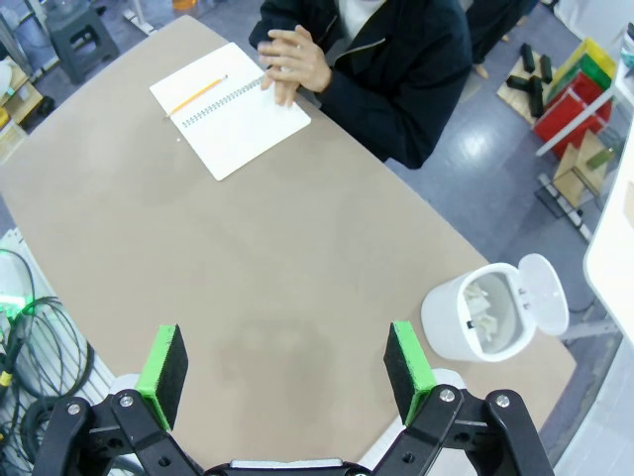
Question: Which of the spot at [536, 179] and the spot at [613, 212] is at the greater distance from the camera? Answer in a sentence.
Answer: The spot at [536, 179] is farther.

Question: Of the spot at [485, 160] and the spot at [488, 368], which has the smaller depth? Answer in a sentence.
Answer: The closer one is the spot at [488, 368].

Question: Give the 3D distance separating the spot at [488, 368] and the spot at [536, 179]. Tell me briefly.
Answer: Somewhere around 165.7 centimetres.

